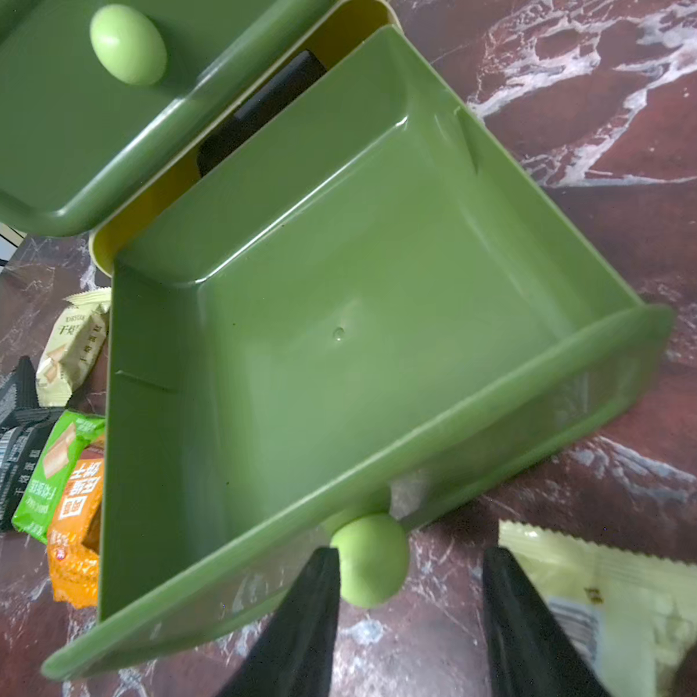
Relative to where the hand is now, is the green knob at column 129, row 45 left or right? Pretty sure it's left.
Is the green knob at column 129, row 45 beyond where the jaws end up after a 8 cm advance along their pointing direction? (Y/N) Y.
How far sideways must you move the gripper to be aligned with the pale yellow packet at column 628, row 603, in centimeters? From here, 5.7 cm right.
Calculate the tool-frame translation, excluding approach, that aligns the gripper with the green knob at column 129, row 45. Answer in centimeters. The gripper should go 10.6 cm left and 11.6 cm up.
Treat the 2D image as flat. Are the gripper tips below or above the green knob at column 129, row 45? The gripper tips appear below the green knob at column 129, row 45 in the 2D image.
